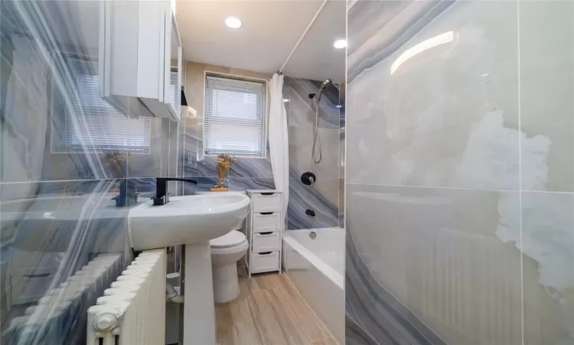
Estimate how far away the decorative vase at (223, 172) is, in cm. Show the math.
Endpoints: (226, 154), (219, 191)
Actual size ≈ 40.1 cm
Apparent size = sqrt((226 - 219)^2 + (191 - 154)^2) = 38 px
Focal length ≈ 210 px
Depth = focal length * actual size / apparent size = 210 * 40.1 / 38 = 221.6 cm
